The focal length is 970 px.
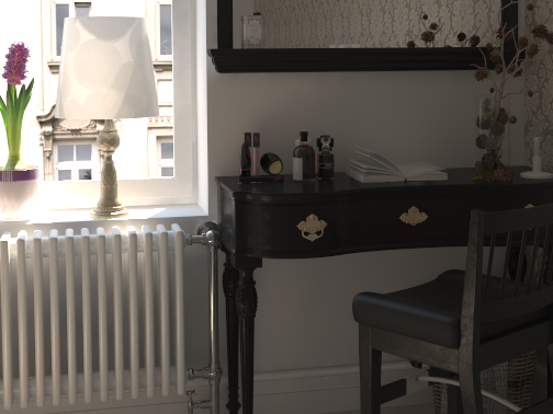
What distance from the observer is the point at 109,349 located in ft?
10.5

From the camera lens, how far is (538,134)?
3.30 m

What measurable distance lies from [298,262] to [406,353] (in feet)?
2.77

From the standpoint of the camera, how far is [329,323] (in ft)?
11.0

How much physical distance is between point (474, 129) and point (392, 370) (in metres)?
0.90

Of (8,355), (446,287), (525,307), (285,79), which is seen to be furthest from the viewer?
(285,79)

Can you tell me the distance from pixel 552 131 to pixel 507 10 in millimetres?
460

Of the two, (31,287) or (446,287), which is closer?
(446,287)

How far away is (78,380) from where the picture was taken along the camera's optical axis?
3.08 metres

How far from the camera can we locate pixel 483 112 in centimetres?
309

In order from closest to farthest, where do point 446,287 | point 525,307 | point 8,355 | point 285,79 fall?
point 525,307 → point 446,287 → point 8,355 → point 285,79

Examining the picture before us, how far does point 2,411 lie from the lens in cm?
315

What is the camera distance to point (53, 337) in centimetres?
300

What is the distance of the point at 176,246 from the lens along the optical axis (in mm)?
3037

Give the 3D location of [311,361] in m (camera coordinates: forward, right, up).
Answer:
(3.36, 0.12, -0.52)

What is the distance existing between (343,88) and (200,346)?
38.7 inches

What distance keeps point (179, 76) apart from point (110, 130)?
0.35 meters

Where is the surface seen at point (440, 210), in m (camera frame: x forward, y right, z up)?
(2.97, 0.50, -0.01)

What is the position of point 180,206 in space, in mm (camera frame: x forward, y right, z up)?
(3392, -334, 4)

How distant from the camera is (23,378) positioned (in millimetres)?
2996

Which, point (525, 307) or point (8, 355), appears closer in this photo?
point (525, 307)

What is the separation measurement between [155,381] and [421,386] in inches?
33.8
